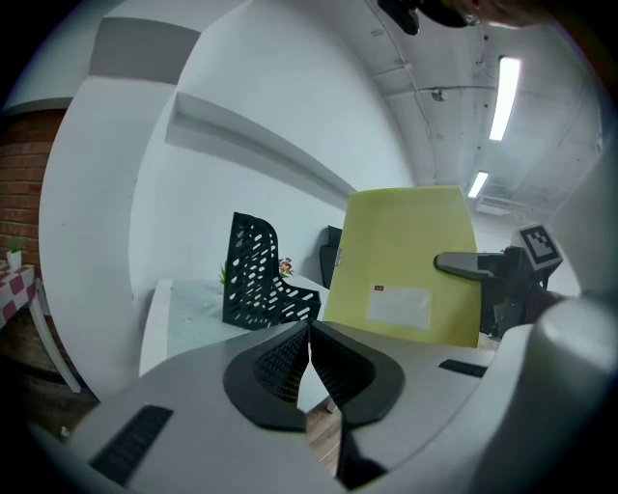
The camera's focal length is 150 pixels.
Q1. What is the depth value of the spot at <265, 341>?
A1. approximately 7.3 cm

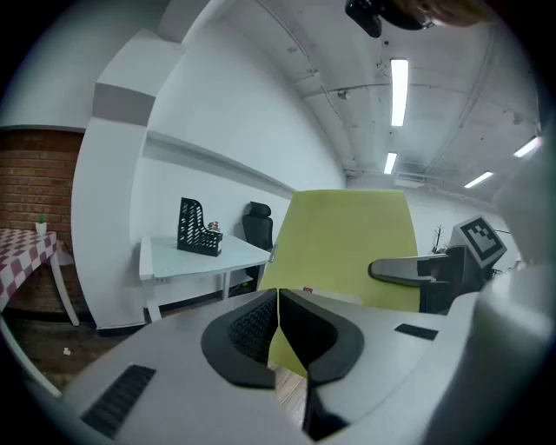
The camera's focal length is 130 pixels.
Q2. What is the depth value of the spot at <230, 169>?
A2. approximately 124.0 cm

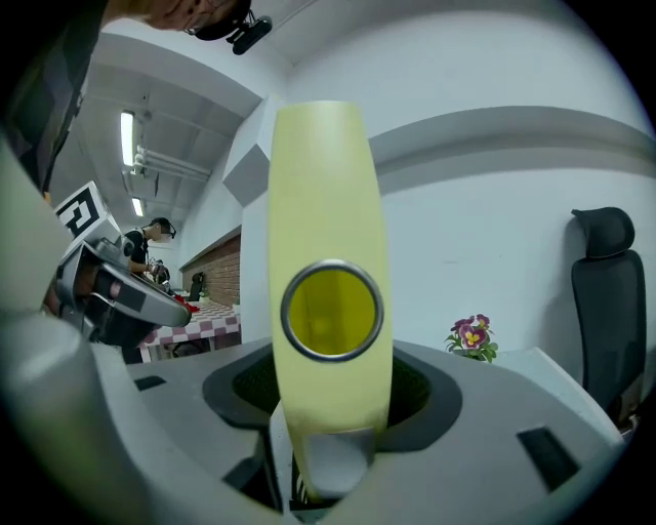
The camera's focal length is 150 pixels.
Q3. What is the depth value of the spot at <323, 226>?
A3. approximately 6.6 cm

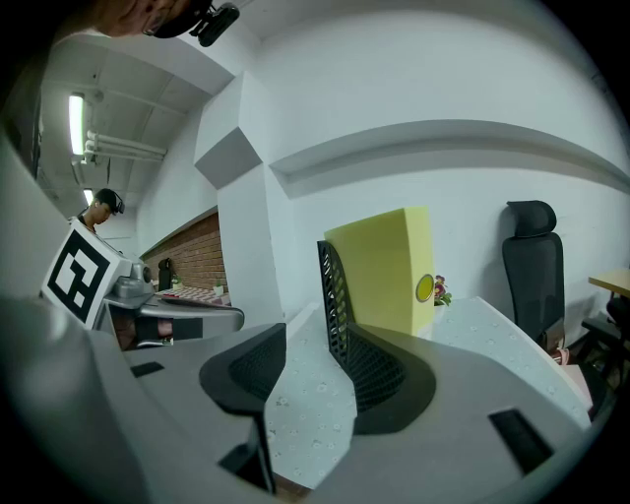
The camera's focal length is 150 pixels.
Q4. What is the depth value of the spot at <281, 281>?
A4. approximately 67.7 cm

